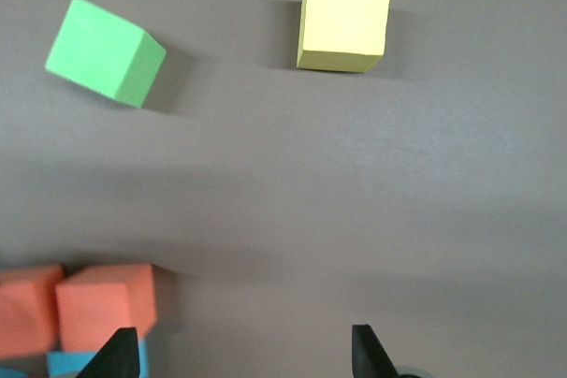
<question>If this photo were flipped left-to-right, would the green cube seen at (102, 52) appear to the right or left of the orange block seen at (12, 312)?</question>
<answer>Left</answer>
<question>If this photo were flipped horizontally, which side of the orange block seen at (12, 312) would the green cube seen at (102, 52) appear on, left or right?</question>
<answer>Left</answer>
